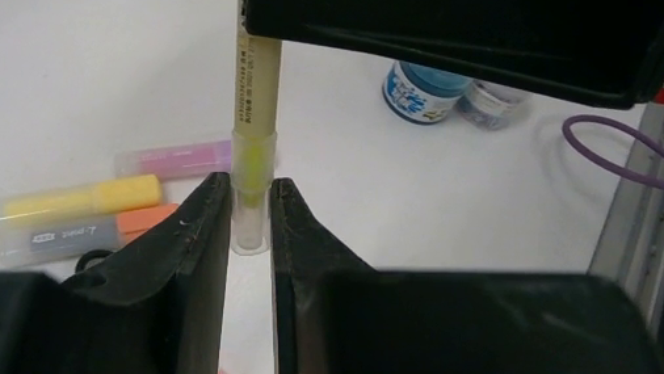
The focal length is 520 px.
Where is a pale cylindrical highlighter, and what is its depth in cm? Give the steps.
Location: (24, 247)
Opposite edges: (86, 218), (91, 249)
Span in pixels = √((91 − 86)² + (249 − 218)²) = 31 px
Actual span ≈ 2.1 cm
Distance from the camera = focal length × actual span / span in pixels = 520 × 2.1 / 31 = 35.2 cm
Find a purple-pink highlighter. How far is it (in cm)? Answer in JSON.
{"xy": [196, 159], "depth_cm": 37.8}
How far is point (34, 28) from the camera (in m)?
0.43
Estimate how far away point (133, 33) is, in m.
0.45
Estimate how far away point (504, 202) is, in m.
0.43
